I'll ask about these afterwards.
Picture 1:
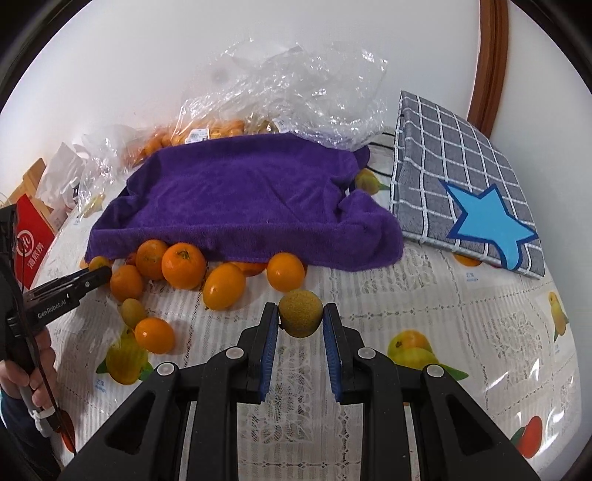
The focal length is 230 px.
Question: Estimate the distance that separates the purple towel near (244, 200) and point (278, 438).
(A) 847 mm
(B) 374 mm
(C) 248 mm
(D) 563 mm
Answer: C

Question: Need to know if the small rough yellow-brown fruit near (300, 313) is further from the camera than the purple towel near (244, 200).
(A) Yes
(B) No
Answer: B

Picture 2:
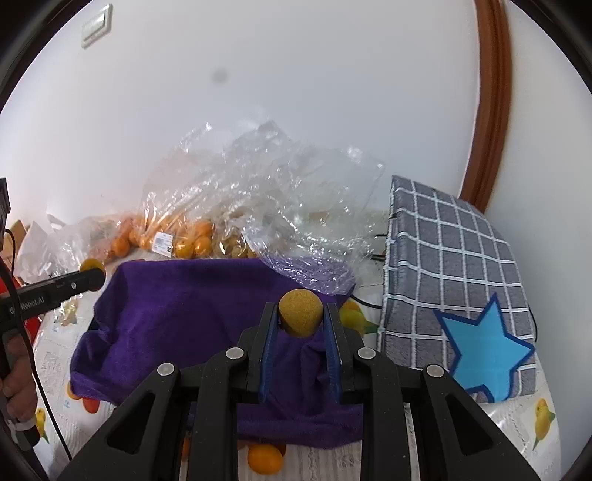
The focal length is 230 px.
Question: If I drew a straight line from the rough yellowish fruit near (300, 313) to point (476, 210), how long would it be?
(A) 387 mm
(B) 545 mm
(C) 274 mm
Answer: A

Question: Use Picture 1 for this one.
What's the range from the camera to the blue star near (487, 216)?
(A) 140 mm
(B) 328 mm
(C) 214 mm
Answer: C

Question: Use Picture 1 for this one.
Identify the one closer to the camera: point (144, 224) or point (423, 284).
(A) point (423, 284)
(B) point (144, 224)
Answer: A

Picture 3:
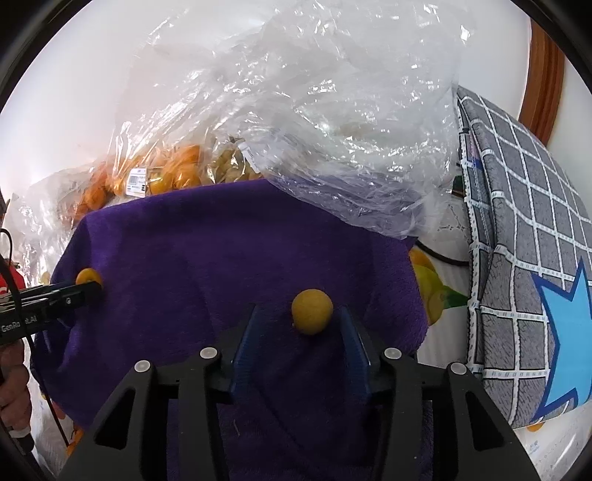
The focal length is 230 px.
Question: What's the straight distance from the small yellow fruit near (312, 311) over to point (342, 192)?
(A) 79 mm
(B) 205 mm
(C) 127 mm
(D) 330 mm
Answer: A

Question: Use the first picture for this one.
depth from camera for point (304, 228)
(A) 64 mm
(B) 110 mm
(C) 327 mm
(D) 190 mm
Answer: D

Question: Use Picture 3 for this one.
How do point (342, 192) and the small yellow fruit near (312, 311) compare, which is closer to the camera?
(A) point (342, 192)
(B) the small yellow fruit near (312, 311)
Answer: B

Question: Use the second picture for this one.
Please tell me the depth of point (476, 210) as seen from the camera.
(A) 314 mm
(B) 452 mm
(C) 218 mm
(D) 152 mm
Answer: A

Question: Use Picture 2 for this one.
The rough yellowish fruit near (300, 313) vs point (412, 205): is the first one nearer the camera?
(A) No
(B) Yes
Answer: B

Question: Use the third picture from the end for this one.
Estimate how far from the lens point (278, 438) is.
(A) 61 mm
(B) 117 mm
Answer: B

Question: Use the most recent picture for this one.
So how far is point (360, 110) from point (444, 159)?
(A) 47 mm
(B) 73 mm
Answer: B

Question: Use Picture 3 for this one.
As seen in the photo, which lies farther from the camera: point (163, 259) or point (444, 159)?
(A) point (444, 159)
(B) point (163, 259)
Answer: B

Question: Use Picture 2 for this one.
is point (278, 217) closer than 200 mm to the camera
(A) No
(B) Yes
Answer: A

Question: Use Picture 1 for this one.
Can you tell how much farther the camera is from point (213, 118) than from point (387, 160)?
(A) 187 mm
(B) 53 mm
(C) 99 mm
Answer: B

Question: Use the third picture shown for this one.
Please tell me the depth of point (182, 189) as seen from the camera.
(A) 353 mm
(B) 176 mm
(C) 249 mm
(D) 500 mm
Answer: B

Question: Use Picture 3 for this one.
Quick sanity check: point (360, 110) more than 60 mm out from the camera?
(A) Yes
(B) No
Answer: A

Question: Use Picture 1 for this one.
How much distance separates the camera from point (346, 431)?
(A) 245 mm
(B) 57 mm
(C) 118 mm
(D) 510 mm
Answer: C

